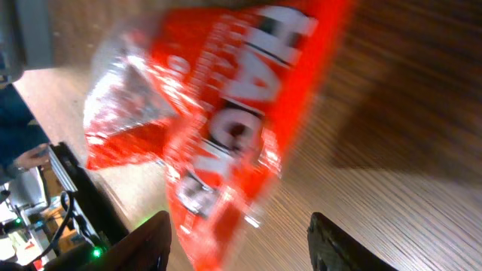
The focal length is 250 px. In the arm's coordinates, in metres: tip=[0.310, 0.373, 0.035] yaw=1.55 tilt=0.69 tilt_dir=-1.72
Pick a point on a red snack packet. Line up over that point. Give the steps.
Red snack packet: pixel (225, 129)
Going straight down, the gripper lands at: (238, 224)
Gap right in the picture ≈ -0.007 m
Gap up in the picture ≈ 0.037 m
Picture right, in the arm's axes = (cos(yaw), sin(yaw)) = (cos(1.55), sin(1.55)) = (0.021, 1.000)
Picture up, in the arm's axes = (-sin(yaw), cos(yaw)) = (-1.000, 0.021)
Move = gap right × picture right + gap up × picture up = -0.007 × (0.021, 1.000) + 0.037 × (-1.000, 0.021) = (-0.037, -0.006) m
Target = tip + move = (0.310, 0.373) + (-0.037, -0.006) = (0.273, 0.367) m
Length of the move = √((-0.037)² + (-0.006)²) = 0.037 m
Lined up before the move (within 0.02 m)? 0.037 ≥ 0.02, so no
